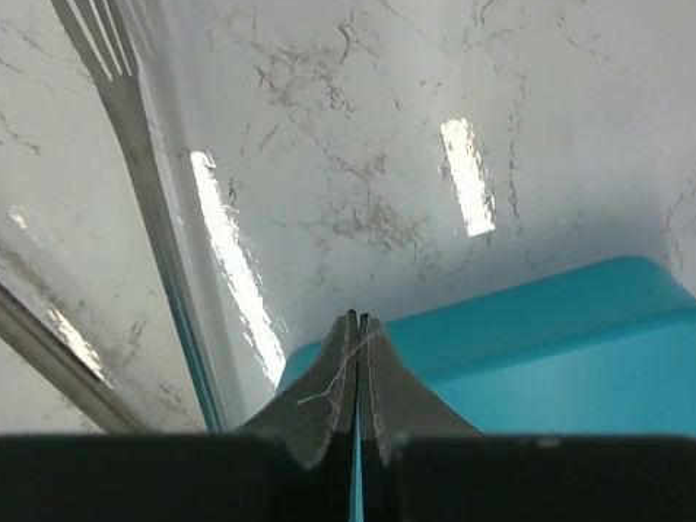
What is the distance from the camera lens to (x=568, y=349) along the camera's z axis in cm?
19.5

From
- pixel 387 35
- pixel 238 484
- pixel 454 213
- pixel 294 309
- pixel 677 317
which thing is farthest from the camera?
pixel 294 309

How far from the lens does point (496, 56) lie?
0.215 meters

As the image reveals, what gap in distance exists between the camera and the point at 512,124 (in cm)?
22.4

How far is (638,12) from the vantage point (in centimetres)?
20.5

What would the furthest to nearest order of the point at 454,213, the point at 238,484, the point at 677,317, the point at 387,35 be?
the point at 454,213, the point at 387,35, the point at 677,317, the point at 238,484

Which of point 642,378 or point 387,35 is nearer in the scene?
point 642,378

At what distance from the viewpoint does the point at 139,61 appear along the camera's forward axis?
8.95 inches

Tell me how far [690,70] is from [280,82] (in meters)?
0.158

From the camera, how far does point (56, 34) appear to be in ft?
0.742

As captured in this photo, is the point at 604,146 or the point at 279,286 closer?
the point at 604,146

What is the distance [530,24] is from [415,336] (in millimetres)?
130

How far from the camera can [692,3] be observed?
0.665 feet

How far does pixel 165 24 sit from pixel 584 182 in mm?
179

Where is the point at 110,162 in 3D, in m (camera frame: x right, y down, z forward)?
(-0.101, -0.042, 0.244)

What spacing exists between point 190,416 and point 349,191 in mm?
144

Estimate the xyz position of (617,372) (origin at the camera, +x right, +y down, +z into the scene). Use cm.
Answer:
(9.3, 3.8, 19.3)

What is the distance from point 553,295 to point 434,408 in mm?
159

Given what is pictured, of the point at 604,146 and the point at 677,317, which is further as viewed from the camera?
the point at 604,146

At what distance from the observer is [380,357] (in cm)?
11.3

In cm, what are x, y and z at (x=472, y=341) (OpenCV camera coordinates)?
(4.7, 3.1, 21.8)

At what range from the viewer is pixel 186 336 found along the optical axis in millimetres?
258

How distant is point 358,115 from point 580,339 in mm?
119
